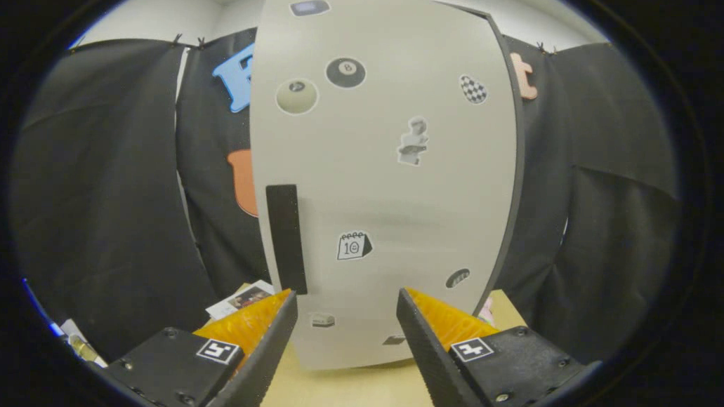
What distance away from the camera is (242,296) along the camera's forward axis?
60.3 cm

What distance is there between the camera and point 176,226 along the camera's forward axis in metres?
0.777

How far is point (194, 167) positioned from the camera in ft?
2.726

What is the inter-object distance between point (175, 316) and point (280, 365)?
2.364 ft

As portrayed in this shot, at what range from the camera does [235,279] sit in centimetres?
95.7

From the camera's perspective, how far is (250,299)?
594mm

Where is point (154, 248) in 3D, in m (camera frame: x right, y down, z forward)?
(-0.873, 0.212, 0.663)

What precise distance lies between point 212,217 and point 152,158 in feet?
1.418

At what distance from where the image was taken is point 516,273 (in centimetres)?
101.2

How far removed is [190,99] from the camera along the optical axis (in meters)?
0.770

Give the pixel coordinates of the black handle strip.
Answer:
[286, 238]

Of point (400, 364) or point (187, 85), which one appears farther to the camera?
point (187, 85)

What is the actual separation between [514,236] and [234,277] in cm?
140.9

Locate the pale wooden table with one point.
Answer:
(340, 398)

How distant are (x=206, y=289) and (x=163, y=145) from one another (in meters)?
0.829

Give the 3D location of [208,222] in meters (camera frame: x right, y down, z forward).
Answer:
(-0.708, 0.095, 0.893)

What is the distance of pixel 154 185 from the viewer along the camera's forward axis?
0.677m

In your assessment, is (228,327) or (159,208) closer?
(228,327)

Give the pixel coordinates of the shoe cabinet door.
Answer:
[390,187]

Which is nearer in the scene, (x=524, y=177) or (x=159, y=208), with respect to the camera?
(x=159, y=208)
